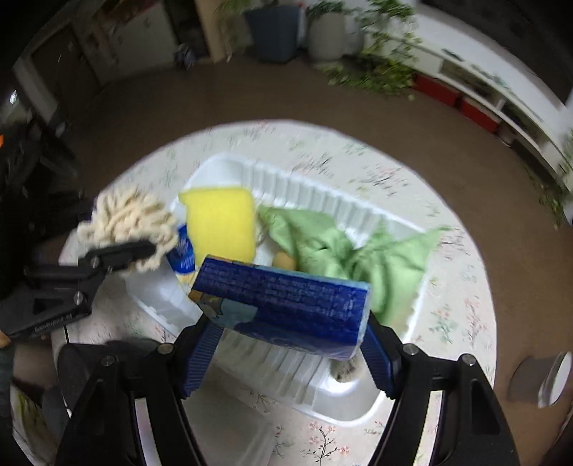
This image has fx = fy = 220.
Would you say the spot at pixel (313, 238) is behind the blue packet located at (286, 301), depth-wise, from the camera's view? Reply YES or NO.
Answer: YES
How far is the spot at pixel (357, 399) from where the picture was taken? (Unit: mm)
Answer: Roughly 153 millimeters
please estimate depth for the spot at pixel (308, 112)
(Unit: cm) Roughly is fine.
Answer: Roughly 100 centimeters
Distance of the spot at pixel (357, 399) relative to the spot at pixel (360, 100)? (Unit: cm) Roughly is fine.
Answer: Roughly 139 centimeters
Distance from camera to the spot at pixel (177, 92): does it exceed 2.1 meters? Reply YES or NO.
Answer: NO
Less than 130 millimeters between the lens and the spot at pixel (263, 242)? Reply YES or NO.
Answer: NO
